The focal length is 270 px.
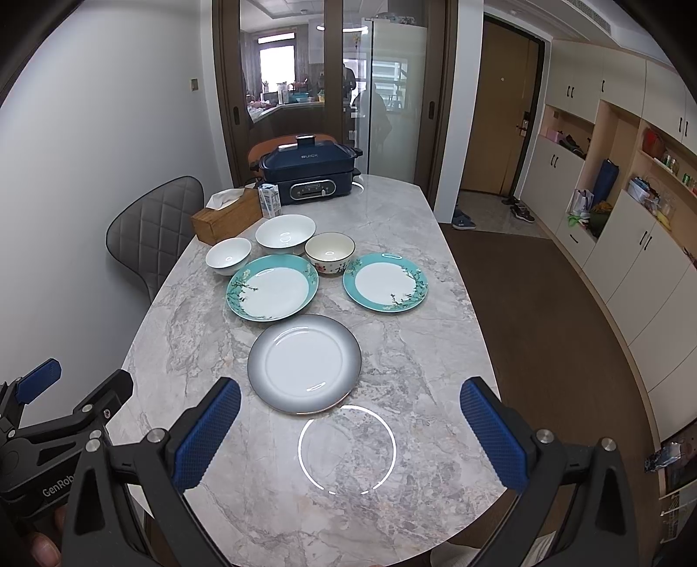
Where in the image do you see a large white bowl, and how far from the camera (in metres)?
[285,233], 0.719 metres

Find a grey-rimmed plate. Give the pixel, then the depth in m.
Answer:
(304, 363), 0.457 m

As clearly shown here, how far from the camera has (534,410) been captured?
1.096m

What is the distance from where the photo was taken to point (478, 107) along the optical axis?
2.030 meters

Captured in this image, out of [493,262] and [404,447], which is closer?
[404,447]

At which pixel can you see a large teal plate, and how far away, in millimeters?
(272, 287), 594 millimeters

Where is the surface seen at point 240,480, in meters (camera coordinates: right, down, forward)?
(-0.166, 0.272, 0.319)

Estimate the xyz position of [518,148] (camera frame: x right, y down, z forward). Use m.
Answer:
(2.033, -1.848, 2.339)

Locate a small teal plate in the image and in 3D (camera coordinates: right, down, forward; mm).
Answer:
(385, 281), at (83, -48, 610)

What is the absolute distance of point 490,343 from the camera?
140.0 cm

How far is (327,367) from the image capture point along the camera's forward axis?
45.1 cm

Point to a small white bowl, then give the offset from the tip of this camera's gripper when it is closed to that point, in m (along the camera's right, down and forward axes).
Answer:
(228, 255), offset (-0.309, -0.157, 0.498)

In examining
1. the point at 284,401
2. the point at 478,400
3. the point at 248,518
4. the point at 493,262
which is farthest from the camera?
the point at 493,262

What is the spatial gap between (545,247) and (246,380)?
2.772 metres

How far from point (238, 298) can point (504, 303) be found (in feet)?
5.486

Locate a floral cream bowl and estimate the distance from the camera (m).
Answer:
[329, 252], 0.603 m

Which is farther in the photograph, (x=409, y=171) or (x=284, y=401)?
(x=409, y=171)

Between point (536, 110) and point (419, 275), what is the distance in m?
3.204

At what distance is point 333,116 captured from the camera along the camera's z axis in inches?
58.24

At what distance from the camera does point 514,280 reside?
1.760 meters

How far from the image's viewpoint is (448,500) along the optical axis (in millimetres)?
299

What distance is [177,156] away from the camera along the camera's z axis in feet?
3.652

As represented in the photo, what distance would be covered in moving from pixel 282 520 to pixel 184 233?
1.058 meters
